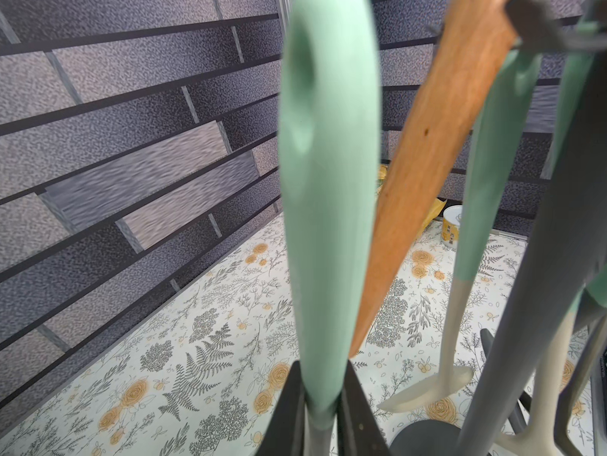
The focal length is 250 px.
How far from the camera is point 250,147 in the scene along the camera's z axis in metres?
0.730

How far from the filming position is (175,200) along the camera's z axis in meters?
0.608

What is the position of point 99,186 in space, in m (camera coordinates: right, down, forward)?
(-0.377, -0.072, 0.496)

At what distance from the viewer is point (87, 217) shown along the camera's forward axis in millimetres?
493

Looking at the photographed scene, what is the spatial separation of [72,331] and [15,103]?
374 millimetres

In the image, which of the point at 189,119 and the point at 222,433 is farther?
the point at 189,119

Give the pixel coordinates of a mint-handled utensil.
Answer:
[328,178]

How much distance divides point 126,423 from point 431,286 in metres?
0.562

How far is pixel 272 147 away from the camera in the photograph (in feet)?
2.591

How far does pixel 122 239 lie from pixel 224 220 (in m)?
0.235

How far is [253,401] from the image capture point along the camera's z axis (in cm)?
39.9

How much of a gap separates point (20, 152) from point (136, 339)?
1.165 ft

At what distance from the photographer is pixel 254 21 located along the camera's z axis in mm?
652

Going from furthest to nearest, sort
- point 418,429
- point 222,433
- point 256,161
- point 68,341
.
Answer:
point 256,161 > point 68,341 > point 222,433 > point 418,429

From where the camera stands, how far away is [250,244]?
713 mm

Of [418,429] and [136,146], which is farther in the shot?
[136,146]

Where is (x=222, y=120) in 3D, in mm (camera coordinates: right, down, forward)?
(-200, -251, 649)

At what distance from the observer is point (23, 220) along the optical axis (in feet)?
1.421
